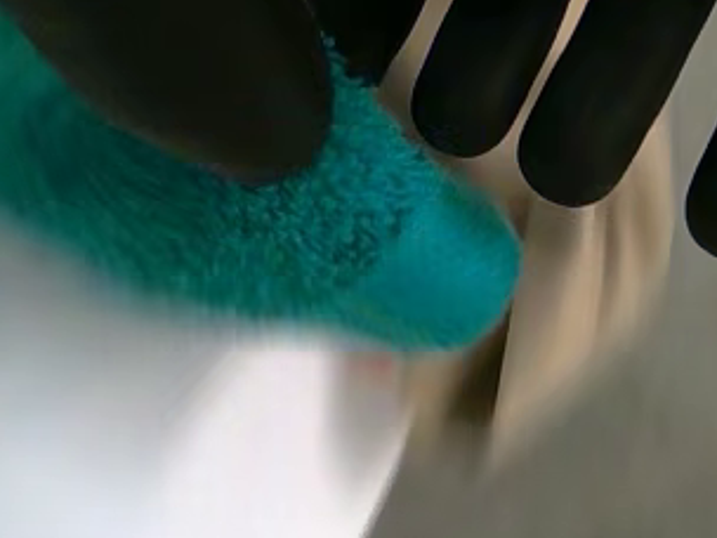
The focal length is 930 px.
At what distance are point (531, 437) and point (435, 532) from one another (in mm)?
209

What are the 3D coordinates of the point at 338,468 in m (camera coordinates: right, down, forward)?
(-0.005, 0.059, 0.282)

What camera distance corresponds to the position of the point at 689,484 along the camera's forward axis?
2.943 ft

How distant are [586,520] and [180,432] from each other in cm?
82.7

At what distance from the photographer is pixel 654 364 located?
832 mm

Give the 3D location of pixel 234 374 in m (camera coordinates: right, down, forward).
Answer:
(-0.032, 0.028, 0.255)

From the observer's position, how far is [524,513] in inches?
39.55

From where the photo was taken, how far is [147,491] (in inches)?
8.78

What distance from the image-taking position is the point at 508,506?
1.01 meters

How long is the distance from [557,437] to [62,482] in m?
0.78

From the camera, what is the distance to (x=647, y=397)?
0.85 m

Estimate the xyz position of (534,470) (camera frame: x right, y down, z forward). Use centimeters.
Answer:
(18.4, 21.0, 96.4)

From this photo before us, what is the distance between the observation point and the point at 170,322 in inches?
9.27

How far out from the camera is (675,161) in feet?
2.33

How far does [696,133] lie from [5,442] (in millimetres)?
612

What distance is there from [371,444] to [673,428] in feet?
2.13

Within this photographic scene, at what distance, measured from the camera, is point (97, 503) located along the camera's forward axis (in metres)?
0.21
